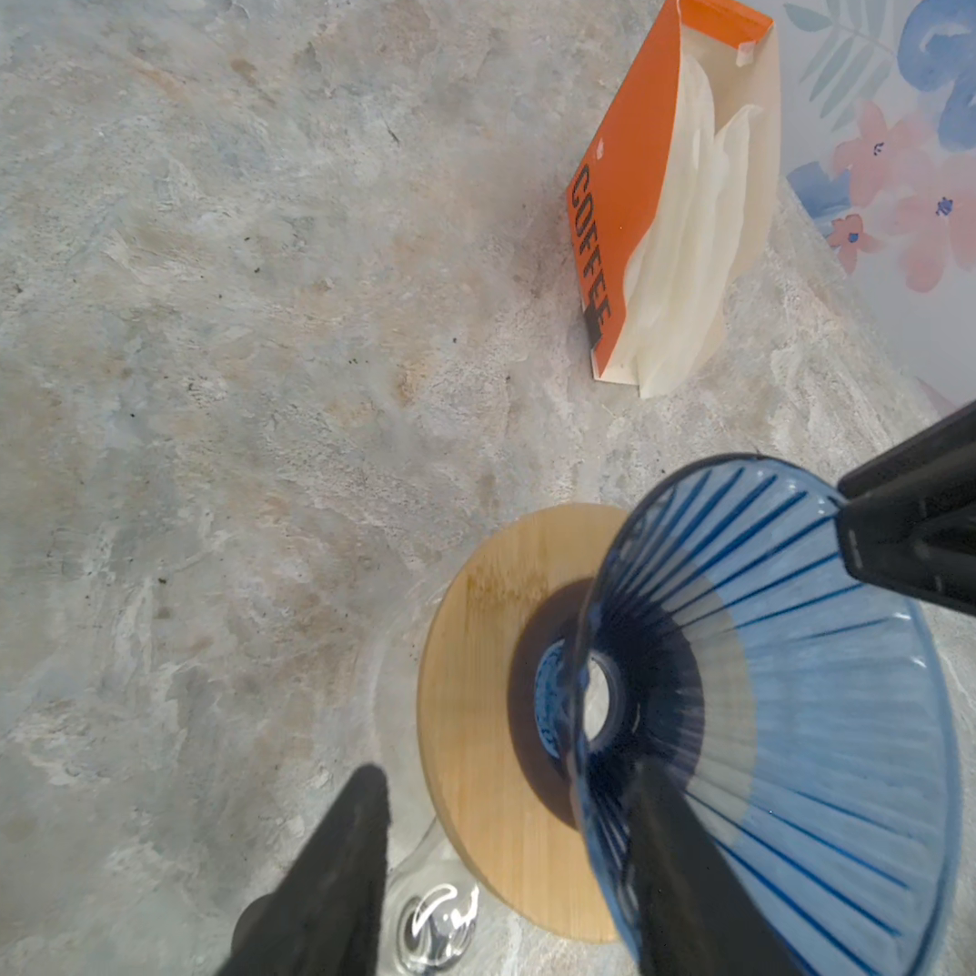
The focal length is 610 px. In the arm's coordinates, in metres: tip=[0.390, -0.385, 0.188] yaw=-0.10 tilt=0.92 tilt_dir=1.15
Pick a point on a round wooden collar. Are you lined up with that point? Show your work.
Round wooden collar: at (521, 849)
Where the gripper would land if lowered straight down: (417, 771)
Gap right in the image ≈ 0.027 m
Gap up in the image ≈ -0.016 m
Image right, in the arm's axes = (cos(yaw), sin(yaw)) = (cos(-0.10), sin(-0.10)) = (0.995, -0.100)
Image up, in the arm's axes = (-sin(yaw), cos(yaw)) = (0.100, 0.995)
Move = gap right × image right + gap up × image up = 0.027 × (0.995, -0.100) + (-0.016) × (0.100, 0.995) = (0.025, -0.019) m
Target = tip + move = (0.390, -0.385) + (0.025, -0.019) = (0.415, -0.404) m
Length of the move = √(0.025² + (-0.019)²) = 0.031 m
Lined up (within 0.02 m)? 0.031 ≥ 0.02, so no
